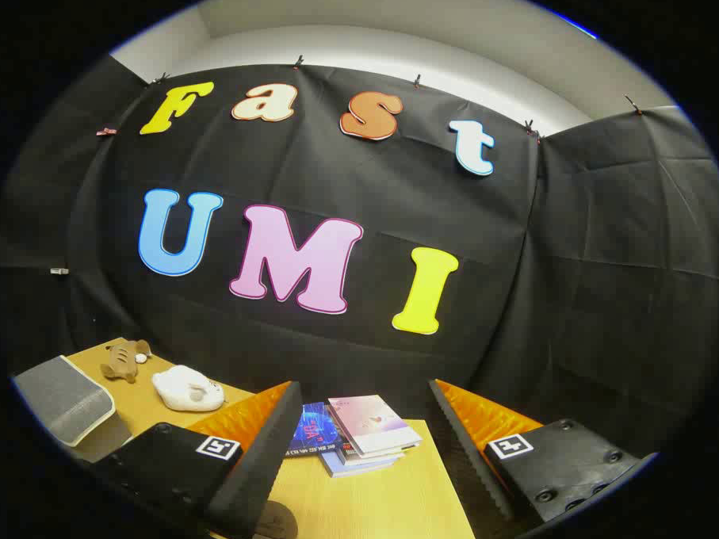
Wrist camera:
Question: From where this photo was taken, how far away is the white plush toy @ (189, 388), in mm?
Answer: ~451 mm

Question: From where this photo was taken, how far away is the point at (368, 324), in mm?
Answer: ~775 mm

Question: From where this photo was taken, how far away is the point at (479, 199), in mm?
Answer: ~805 mm

